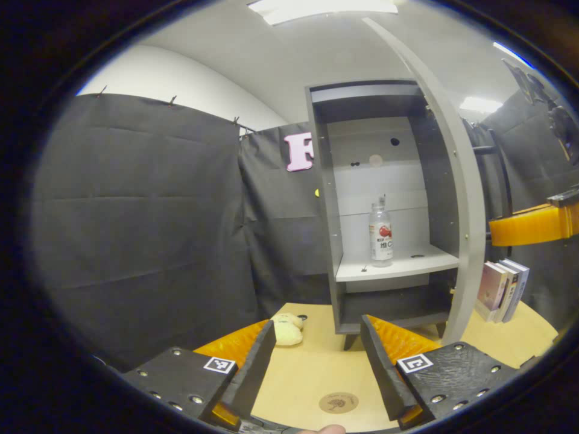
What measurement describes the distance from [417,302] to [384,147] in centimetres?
70.3

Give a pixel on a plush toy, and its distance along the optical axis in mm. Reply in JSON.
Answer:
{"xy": [287, 330], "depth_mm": 590}

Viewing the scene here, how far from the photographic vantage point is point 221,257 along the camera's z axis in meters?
1.091

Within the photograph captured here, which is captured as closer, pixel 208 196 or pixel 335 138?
pixel 335 138

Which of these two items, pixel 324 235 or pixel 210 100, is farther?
pixel 210 100

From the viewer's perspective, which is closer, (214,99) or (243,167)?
(243,167)

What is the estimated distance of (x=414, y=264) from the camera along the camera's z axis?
450mm

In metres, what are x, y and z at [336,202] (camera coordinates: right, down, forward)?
(0.174, -0.063, 0.695)

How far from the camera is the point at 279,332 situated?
0.584 m

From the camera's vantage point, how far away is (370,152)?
692 mm

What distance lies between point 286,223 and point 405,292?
2.670 ft

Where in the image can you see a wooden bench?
[312, 371]

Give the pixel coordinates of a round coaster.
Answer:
(339, 402)

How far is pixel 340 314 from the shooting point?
1.716ft

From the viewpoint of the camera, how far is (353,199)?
0.724 metres

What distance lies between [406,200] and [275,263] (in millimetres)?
894

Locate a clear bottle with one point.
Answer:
(380, 234)

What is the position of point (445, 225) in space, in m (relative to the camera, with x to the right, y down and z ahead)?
(0.493, 0.029, 0.467)

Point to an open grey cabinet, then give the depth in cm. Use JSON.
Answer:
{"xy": [385, 301], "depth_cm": 60.0}

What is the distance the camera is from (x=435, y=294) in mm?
519

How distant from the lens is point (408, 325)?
0.407 m

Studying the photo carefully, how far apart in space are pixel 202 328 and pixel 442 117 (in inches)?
57.90
